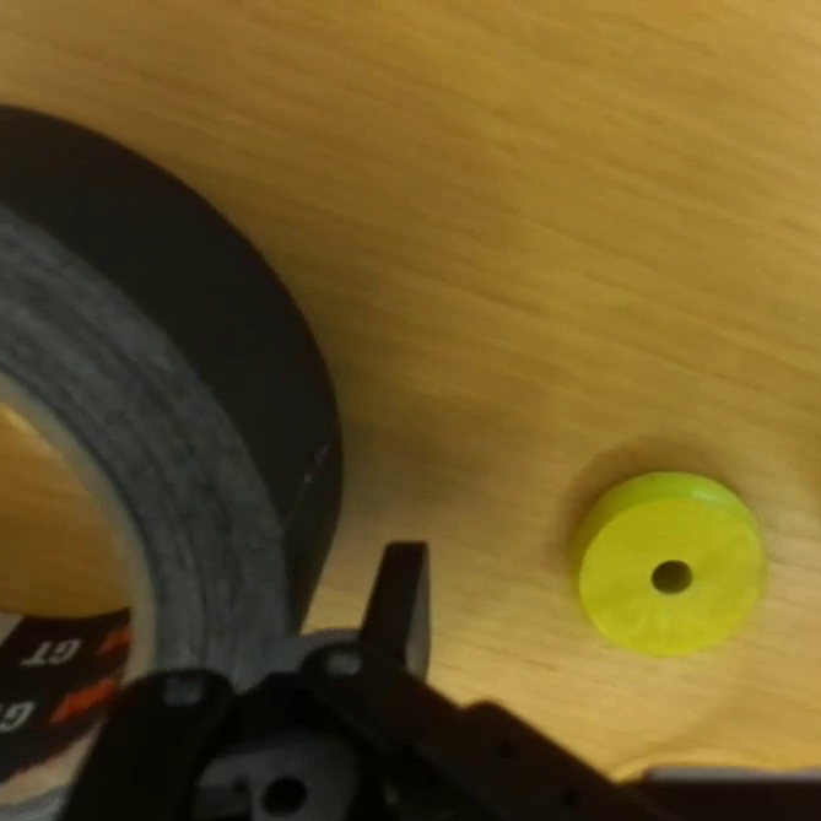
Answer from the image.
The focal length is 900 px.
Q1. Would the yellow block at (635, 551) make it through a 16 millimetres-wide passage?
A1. no

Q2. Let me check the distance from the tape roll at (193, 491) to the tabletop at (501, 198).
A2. about 70 millimetres

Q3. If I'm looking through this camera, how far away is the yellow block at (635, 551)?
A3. about 166 millimetres

